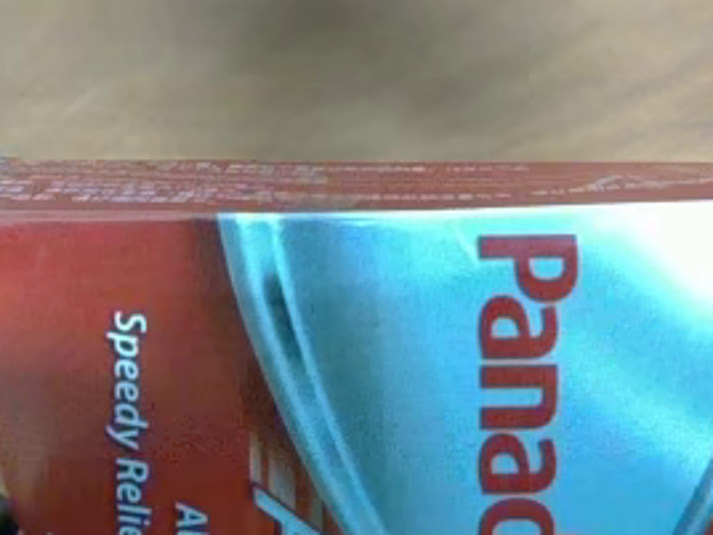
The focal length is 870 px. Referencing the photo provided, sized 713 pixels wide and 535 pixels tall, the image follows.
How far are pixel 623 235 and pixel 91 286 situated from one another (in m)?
0.04

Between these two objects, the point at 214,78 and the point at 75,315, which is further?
the point at 214,78

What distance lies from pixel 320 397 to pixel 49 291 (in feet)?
0.08

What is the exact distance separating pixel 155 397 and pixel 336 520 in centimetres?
1.9

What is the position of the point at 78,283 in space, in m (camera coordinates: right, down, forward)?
(-0.023, 0.001, 0.073)

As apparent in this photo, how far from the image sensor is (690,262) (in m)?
0.07

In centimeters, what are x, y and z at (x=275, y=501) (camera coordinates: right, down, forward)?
(-0.7, 2.0, 7.6)

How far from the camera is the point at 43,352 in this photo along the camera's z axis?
0.245 ft

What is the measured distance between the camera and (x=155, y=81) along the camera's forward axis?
32.3 centimetres

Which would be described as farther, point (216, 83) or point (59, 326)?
point (216, 83)

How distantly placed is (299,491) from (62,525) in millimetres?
22

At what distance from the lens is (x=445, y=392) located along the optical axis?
7.3cm

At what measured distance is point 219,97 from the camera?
12.71 inches

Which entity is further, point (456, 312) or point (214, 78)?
point (214, 78)

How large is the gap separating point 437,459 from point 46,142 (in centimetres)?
27.9

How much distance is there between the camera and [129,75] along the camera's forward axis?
32.3 centimetres

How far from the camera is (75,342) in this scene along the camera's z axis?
7.4 centimetres

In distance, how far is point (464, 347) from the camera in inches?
2.82

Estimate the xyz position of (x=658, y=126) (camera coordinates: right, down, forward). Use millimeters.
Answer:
(115, -54, 324)

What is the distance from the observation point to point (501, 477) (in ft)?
0.25
